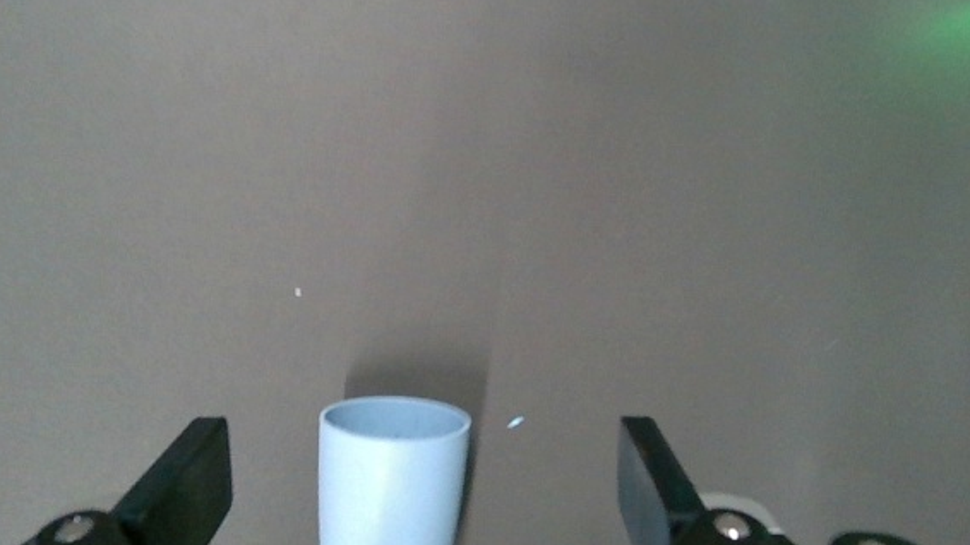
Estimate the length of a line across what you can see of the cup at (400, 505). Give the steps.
Real size ≈ 6.8 cm
Edge pixels: (319, 505), (460, 505)
Size in pixels = 460 - 319 = 141 px
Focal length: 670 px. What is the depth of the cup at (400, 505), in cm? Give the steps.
Distance = focal length * real size / size in pixels = 670 * 6.8 / 141 = 32.3 cm
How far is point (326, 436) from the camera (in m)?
0.321
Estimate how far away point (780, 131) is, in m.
0.450
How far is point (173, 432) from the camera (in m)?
0.362
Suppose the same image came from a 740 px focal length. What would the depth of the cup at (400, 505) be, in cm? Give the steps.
Distance = focal length * real size / size in pixels = 740 * 6.8 / 141 = 35.7 cm
